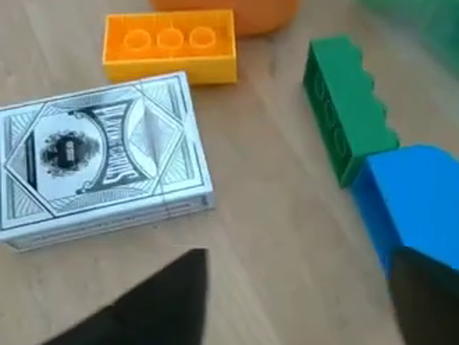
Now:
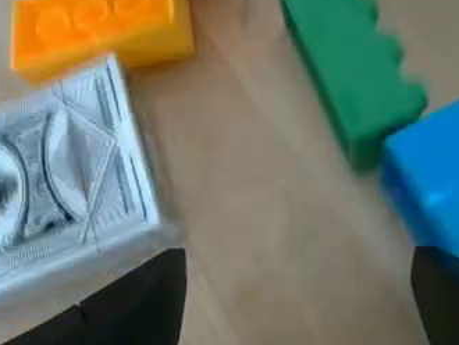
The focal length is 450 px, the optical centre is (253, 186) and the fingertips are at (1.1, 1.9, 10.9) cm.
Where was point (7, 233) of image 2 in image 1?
[88, 179]
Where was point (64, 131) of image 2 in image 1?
[142, 115]
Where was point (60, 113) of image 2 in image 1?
[140, 102]
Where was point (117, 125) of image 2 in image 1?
[184, 119]
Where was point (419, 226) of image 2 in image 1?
[381, 220]
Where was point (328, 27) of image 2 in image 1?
[345, 85]
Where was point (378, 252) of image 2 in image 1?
[351, 237]
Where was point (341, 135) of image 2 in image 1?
[339, 157]
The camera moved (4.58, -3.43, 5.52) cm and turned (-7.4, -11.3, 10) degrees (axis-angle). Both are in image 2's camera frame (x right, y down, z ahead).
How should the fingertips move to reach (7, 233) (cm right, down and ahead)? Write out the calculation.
Same point in image 1: (88, 179)
Lens distortion: small
Without the rotation = (88, 179) rotated by (7.4, 11.3, -10) degrees = (178, 142)
Parallax in x = 178 - 7 = 171 px
Pixels from centre = 178 - 253 = -75 px
Depth = (focal length * move right - pixels from centre * move ahead) / parallax = (450 * 4.58 - (-75) * 5.52) / 171 = (2061 - (-414)) / 171 = 2475 / 171 = 14.5 cm
Right of the camera = (x - centre x) * depth / focal length = (7 - 253) * 14.5 / 450 = -7.9 cm
Down from the camera = (y - centre y) * depth / focal length = (233 - 186) * 14.5 / 450 = 1.5 cm
Offset = (right, down, depth) - fingertips = (-7.9, 1.5, 14.5) - (1.1, 1.9, 10.9) = (-9.0, -0.4, 3.6) cm
Between the fingers? no
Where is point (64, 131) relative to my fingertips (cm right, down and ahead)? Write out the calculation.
Same point in image 1: (142, 115)
Lens distortion: small
Without the rotation = (142, 115) rotated by (7.4, 11.3, -10) degrees = (215, 70)
Parallax in x = 215 - 64 = 151 px
Pixels from centre = 215 - 253 = -38 px
Depth = (focal length * move right - pixels from centre * move ahead) / parallax = (450 * 4.58 - (-38) * 5.52) / 151 = (2061 - (-209.76)) / 151 = 2270.76 / 151 = 15.0 cm
Right of the camera = (x - centre x) * depth / focal length = (64 - 253) * 15.0 / 450 = -6.3 cm
Down from the camera = (y - centre y) * depth / focal length = (131 - 186) * 15.0 / 450 = -1.8 cm
Offset = (right, down, depth) - fingertips = (-6.3, -1.8, 15.0) - (1.1, 1.9, 10.9) = (-7.4, -3.7, 4.1) cm
Between the fingers? no
